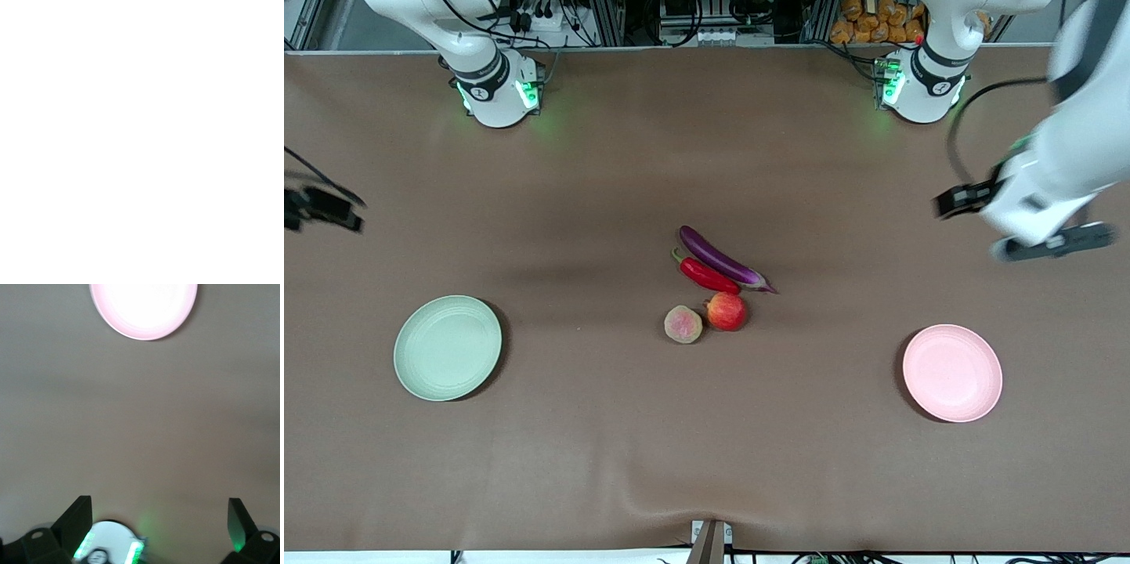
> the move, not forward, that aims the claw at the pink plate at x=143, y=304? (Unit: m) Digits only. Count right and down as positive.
-0.051, -0.265
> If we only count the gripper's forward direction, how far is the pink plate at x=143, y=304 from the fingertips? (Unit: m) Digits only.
0.302
